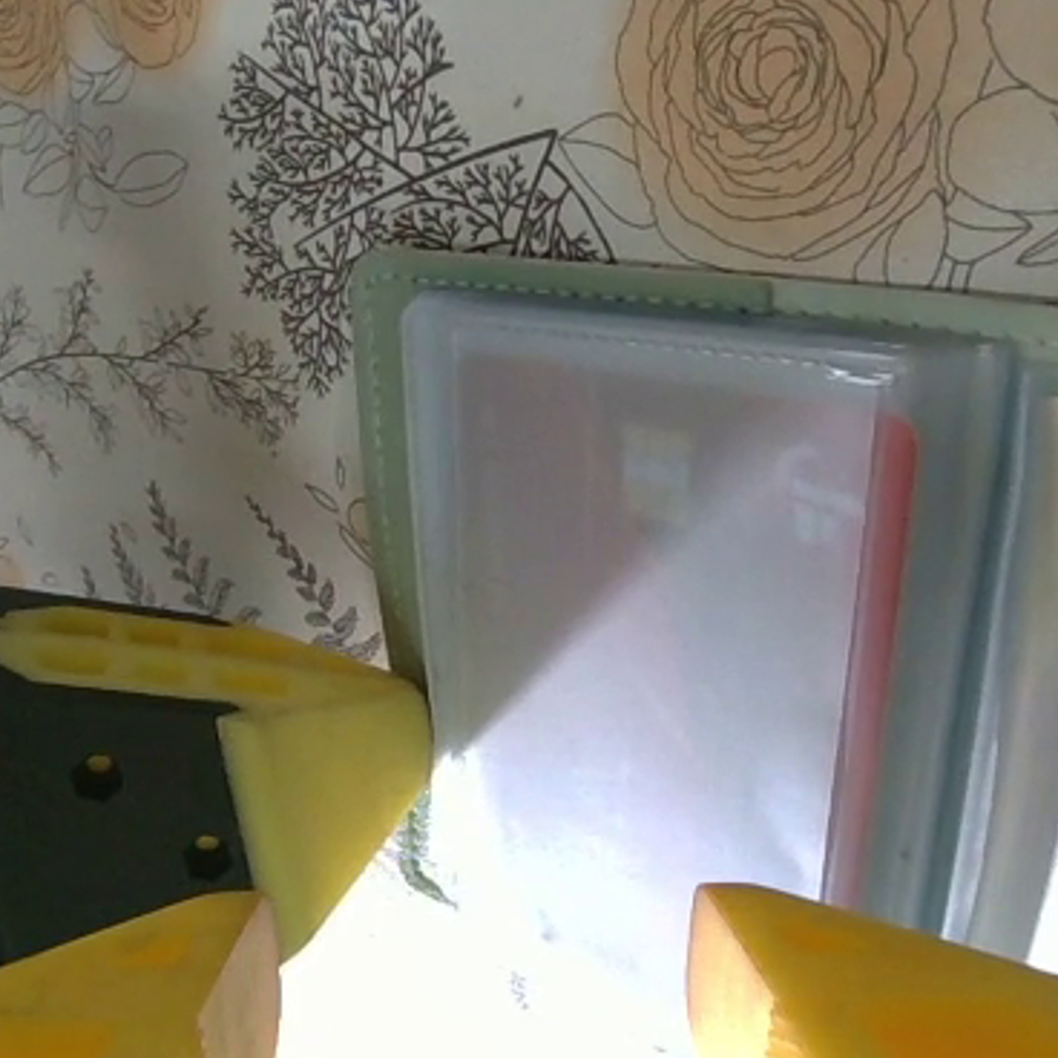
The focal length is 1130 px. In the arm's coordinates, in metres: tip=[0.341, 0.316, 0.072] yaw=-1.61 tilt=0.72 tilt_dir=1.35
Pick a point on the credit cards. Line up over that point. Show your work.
Credit cards: pixel (884, 662)
Where the gripper would land: (746, 731)
Error right in the picture ≈ 0.014 m
Error up in the picture ≈ 0.013 m
Picture right, in the arm's axes = (cos(yaw), sin(yaw)) = (cos(-1.61), sin(-1.61)) = (-0.039, -0.999)
Picture up, in the arm's axes = (-sin(yaw), cos(yaw)) = (0.999, -0.039)
Move = error right * picture right + error up * picture up = 0.014 * (-0.039, -0.999) + 0.013 * (0.999, -0.039) = (0.012, -0.014) m
Target = tip + move = (0.341, 0.316) + (0.012, -0.014) = (0.353, 0.302) m
Length of the move = sqrt(0.012^2 + (-0.014)^2) = 0.018 m
Lined up before moving (within 0.02 m)? 0.018 < 0.02, so yes
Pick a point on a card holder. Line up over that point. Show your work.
Card holder: pixel (383, 401)
Where the gripper would land: (746, 731)
Error right in the picture ≈ -0.061 m
Error up in the picture ≈ 0.029 m
Picture right, in the arm's axes = (cos(yaw), sin(yaw)) = (cos(-1.61), sin(-1.61)) = (-0.039, -0.999)
Picture up, in the arm's axes = (-sin(yaw), cos(yaw)) = (0.999, -0.039)
Move = error right * picture right + error up * picture up = -0.061 * (-0.039, -0.999) + 0.029 * (0.999, -0.039) = (0.031, 0.060) m
Target = tip + move = (0.341, 0.316) + (0.031, 0.060) = (0.372, 0.376) m
Length of the move = sqrt(0.031^2 + 0.060^2) = 0.068 m
Lined up before moving (within 0.02 m)? 0.068 >= 0.02, so no
